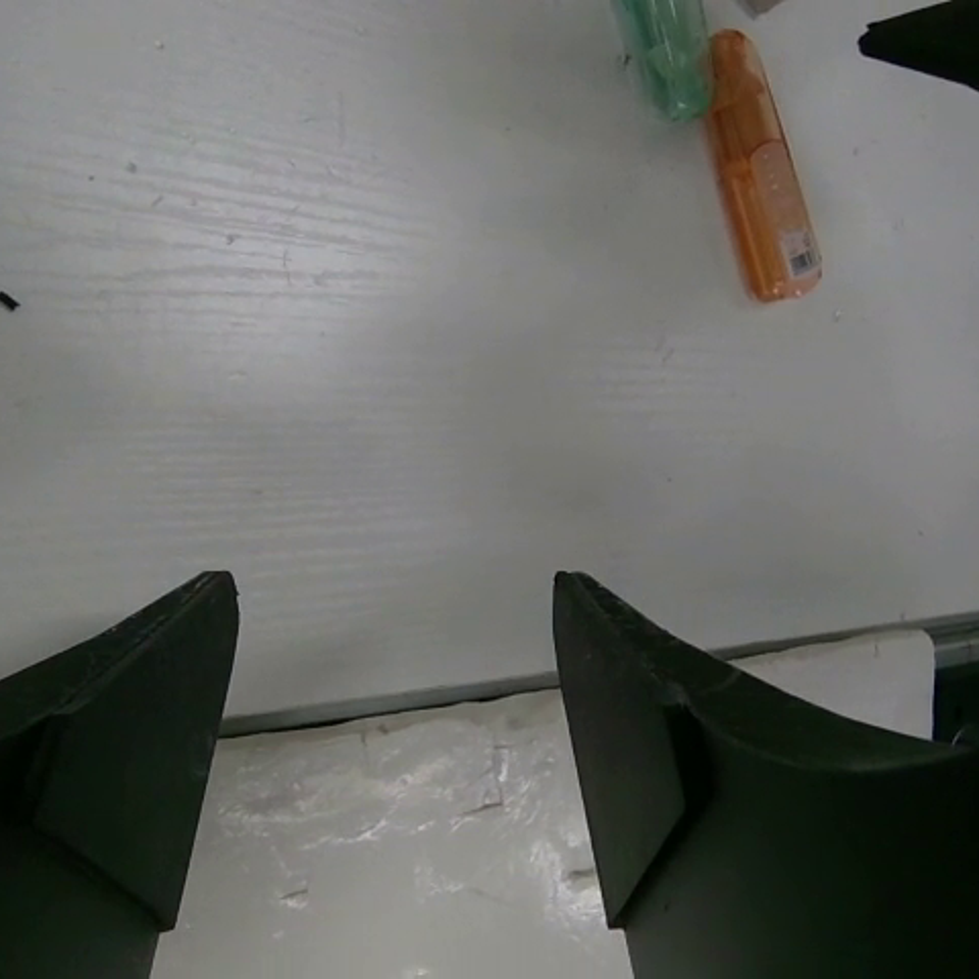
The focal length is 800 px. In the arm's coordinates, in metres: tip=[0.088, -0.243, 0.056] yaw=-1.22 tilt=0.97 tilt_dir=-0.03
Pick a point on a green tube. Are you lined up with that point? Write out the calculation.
Green tube: at (665, 31)
Spot straight below the gripper: (297, 566)
Error right in the picture ≈ 0.108 m
Error up in the picture ≈ 0.151 m
Picture right, in the arm's axes = (cos(yaw), sin(yaw)) = (cos(-1.22), sin(-1.22)) = (0.344, -0.939)
Picture up, in the arm's axes = (-sin(yaw), cos(yaw)) = (0.939, 0.344)
Move = error right × picture right + error up × picture up = 0.108 × (0.344, -0.939) + 0.151 × (0.939, 0.344) = (0.179, -0.049) m
Goal = tip + move = (0.088, -0.243) + (0.179, -0.049) = (0.267, -0.292) m
Length of the move = √(0.179² + (-0.049)²) = 0.186 m
Lined up (within 0.02 m)? 0.186 ≥ 0.02, so no
